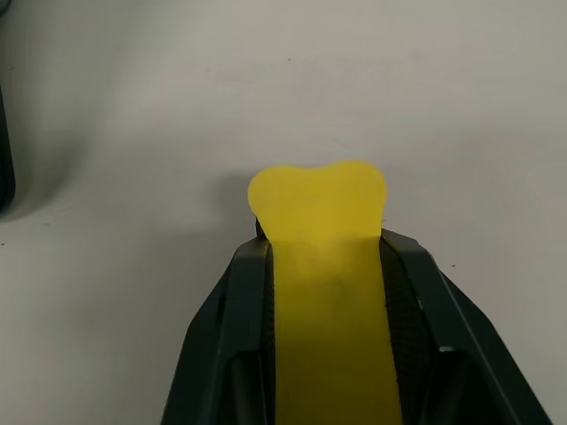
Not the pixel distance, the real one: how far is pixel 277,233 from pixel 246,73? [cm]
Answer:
about 7.1 centimeters
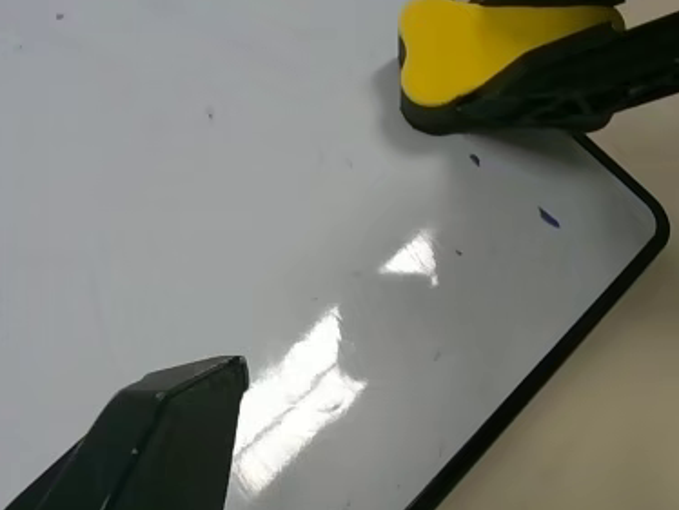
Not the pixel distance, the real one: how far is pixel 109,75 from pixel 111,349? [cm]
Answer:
about 8.0 centimeters
